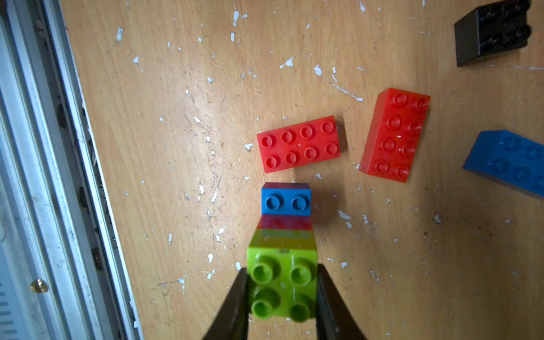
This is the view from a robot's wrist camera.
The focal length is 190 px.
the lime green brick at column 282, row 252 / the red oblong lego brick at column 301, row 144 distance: 90 mm.
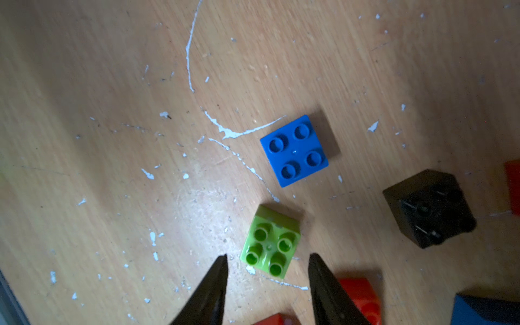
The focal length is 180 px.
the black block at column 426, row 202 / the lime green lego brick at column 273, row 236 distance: 90 mm.
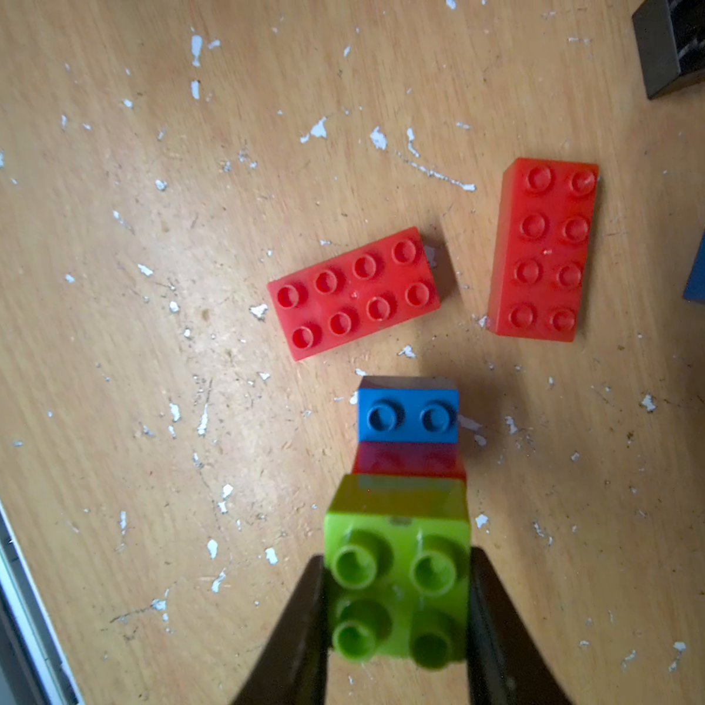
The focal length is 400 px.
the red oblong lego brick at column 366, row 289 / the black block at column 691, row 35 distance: 141 mm.
